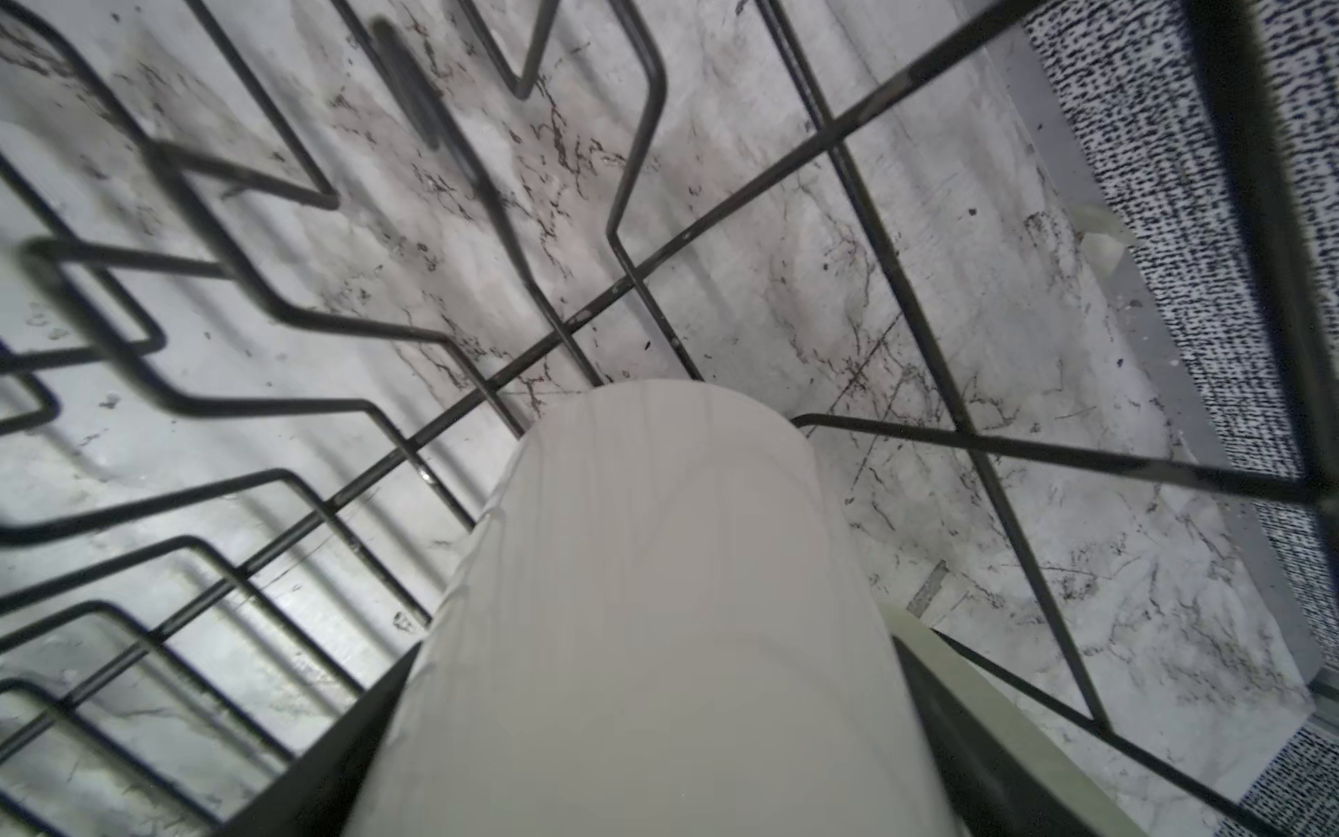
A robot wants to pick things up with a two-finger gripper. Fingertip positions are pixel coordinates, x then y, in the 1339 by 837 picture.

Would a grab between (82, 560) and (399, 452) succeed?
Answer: No

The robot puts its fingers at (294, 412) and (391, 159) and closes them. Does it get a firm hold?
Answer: Yes

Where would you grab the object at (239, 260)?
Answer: [[201, 260], [350, 178]]

